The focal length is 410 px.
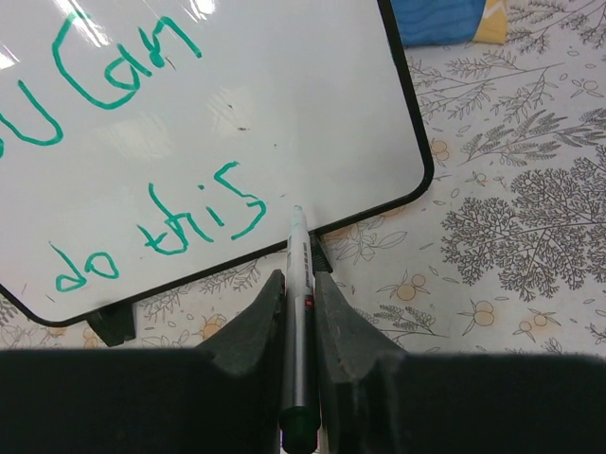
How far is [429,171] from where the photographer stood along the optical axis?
0.800 feet

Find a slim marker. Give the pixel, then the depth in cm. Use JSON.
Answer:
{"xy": [295, 255], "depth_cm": 16.4}

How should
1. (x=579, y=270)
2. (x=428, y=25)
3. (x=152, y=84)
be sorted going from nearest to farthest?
(x=152, y=84) → (x=579, y=270) → (x=428, y=25)

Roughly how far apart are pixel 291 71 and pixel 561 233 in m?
0.187

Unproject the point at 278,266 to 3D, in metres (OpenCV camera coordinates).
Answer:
(-0.017, 0.028, 0.292)

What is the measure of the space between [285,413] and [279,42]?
17.8 cm

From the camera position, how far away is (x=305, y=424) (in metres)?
0.086

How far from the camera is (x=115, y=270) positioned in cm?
27.5

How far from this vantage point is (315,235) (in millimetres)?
263

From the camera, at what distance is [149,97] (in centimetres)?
21.8

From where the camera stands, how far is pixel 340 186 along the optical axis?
0.248 meters

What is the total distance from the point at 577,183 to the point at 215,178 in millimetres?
224

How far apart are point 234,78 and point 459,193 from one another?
162mm

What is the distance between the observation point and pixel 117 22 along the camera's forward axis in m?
0.197

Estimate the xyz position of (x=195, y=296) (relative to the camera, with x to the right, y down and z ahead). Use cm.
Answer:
(-7.9, 5.1, 30.2)

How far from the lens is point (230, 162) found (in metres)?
0.238

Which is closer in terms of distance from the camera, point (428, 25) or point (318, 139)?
point (318, 139)

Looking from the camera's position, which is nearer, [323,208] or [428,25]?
[323,208]
